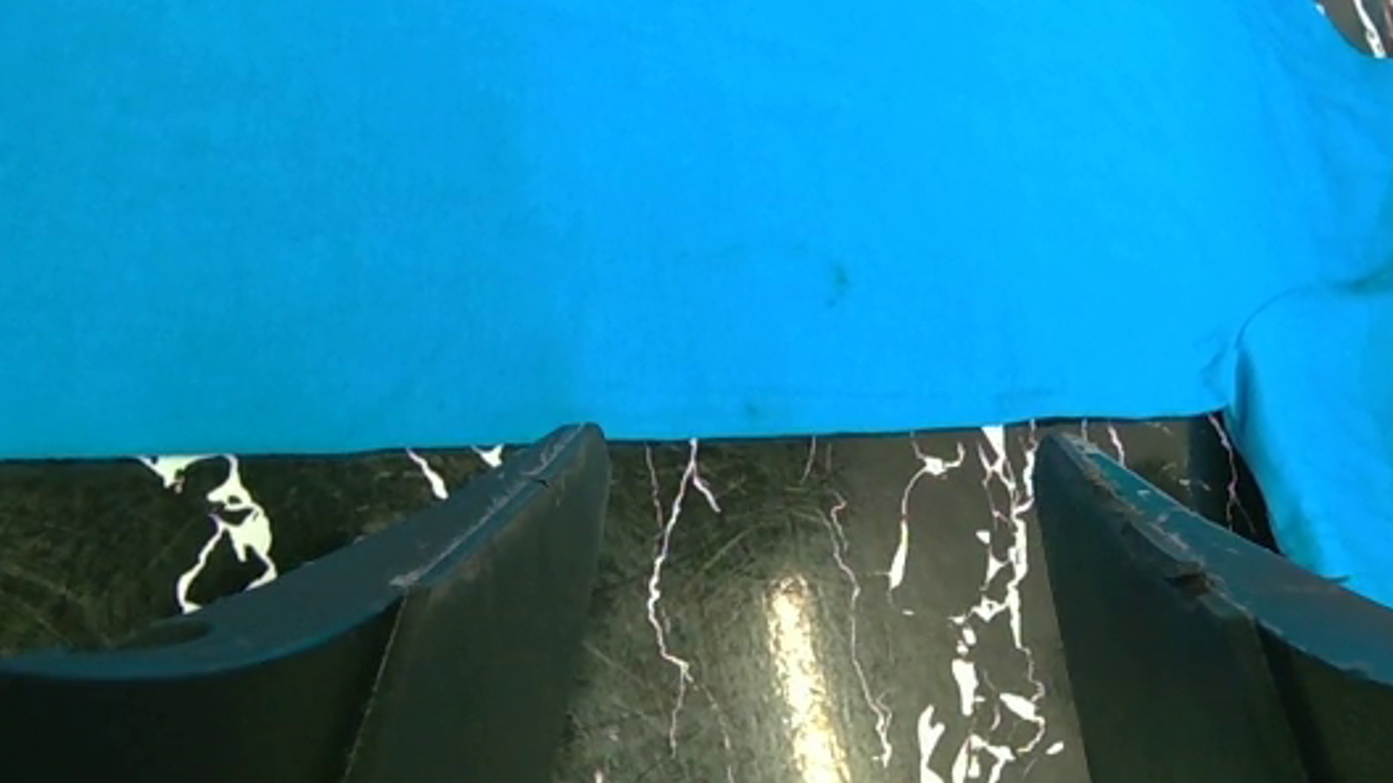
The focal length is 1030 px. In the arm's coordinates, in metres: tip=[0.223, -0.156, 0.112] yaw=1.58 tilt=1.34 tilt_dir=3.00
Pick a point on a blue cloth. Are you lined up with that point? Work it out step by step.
Blue cloth: at (505, 64)
Going straight down, the gripper lands at: (575, 578)
Error right in the picture ~ -0.034 m
Error up in the picture ~ 0.123 m
Picture right, in the arm's axes = (cos(yaw), sin(yaw)) = (cos(1.58), sin(1.58)) = (-0.009, 1.000)
Picture up, in the arm's axes = (-sin(yaw), cos(yaw)) = (-1.000, -0.009)
Move = error right * picture right + error up * picture up = -0.034 * (-0.009, 1.000) + 0.123 * (-1.000, -0.009) = (-0.123, -0.035) m
Target = tip + move = (0.223, -0.156) + (-0.123, -0.035) = (0.100, -0.191) m
Distance to move = sqrt((-0.123)**2 + (-0.035)**2) = 0.128 m
Lined up (within 0.02 m)? 0.128 >= 0.02, so no
